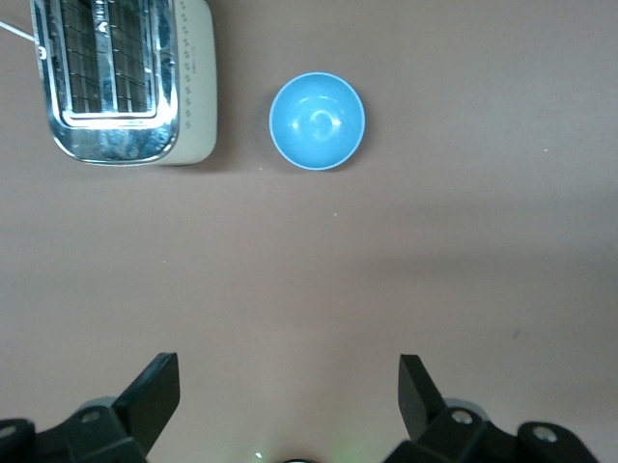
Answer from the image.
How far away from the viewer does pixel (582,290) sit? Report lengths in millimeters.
It's about 621 millimeters away.

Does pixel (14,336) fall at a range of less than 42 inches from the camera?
yep

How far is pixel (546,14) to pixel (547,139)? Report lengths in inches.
7.0 inches or so.

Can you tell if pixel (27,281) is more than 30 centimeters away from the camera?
yep

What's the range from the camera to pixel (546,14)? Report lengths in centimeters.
I'd estimate 54.5 centimeters.

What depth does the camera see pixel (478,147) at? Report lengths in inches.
Roughly 22.9 inches from the viewpoint.

